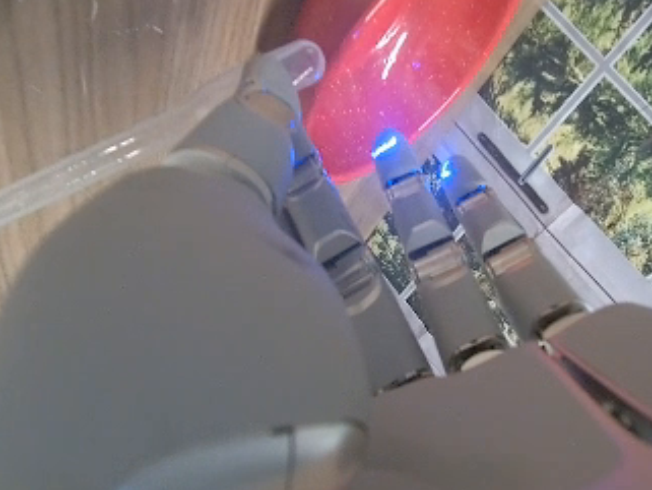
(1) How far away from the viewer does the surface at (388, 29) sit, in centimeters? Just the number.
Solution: 27.1
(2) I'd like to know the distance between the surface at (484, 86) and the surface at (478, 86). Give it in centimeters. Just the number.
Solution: 1.0
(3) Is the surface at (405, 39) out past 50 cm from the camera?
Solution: no
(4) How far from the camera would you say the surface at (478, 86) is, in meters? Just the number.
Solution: 0.539
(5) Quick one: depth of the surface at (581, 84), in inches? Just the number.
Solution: 18.1
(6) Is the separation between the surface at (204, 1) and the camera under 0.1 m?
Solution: no
